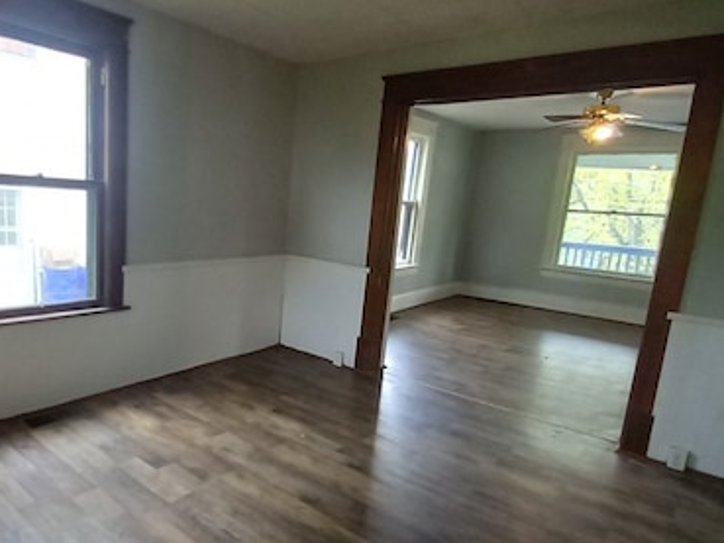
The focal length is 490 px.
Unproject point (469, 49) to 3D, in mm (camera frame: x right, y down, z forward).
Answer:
(668, -1491, 3668)

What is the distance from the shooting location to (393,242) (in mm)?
4141

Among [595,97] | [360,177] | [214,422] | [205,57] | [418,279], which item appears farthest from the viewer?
[418,279]

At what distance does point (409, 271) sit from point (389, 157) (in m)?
2.97

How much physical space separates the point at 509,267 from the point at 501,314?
1.11 m

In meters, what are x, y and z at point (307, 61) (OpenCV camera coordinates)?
(-0.52, -1.78, 4.30)

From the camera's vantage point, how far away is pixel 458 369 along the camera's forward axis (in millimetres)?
4551

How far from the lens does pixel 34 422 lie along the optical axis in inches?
99.6

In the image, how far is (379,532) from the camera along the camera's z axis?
2.15 meters

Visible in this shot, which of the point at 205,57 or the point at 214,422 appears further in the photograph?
the point at 205,57

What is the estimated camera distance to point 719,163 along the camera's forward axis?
10.2 feet

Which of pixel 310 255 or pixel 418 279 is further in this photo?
pixel 418 279

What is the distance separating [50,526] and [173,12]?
3087mm

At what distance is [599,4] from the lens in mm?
3169

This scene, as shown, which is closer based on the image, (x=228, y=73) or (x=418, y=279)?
(x=228, y=73)

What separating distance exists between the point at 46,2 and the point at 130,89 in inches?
25.7

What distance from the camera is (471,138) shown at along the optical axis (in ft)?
25.4

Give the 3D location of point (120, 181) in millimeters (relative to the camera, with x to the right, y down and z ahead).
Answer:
(-1583, -591, 3000)

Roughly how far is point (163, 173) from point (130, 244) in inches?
22.0

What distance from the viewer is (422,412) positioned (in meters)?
3.51

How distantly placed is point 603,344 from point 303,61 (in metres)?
4.33

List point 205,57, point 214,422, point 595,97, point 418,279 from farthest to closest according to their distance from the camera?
1. point 418,279
2. point 595,97
3. point 205,57
4. point 214,422

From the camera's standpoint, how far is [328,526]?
212 centimetres
